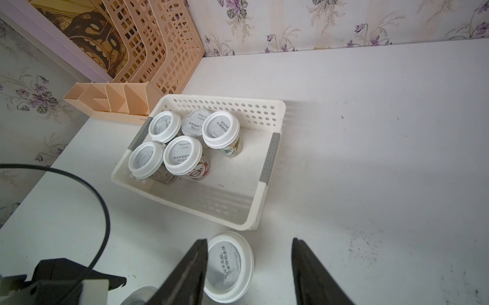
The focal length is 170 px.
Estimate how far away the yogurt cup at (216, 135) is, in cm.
31.2
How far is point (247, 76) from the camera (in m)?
0.491
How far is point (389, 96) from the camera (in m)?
0.345
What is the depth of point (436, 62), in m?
0.352
